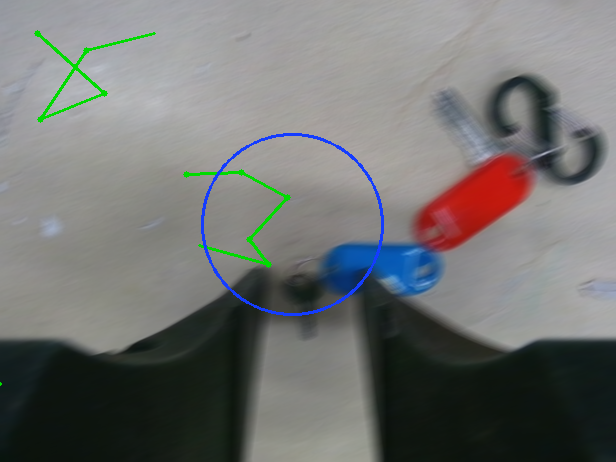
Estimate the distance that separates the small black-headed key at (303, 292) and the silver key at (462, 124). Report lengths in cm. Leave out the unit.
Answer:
9
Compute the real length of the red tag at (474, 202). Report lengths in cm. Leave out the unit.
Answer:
5
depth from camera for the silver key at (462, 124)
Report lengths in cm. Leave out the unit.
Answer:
14
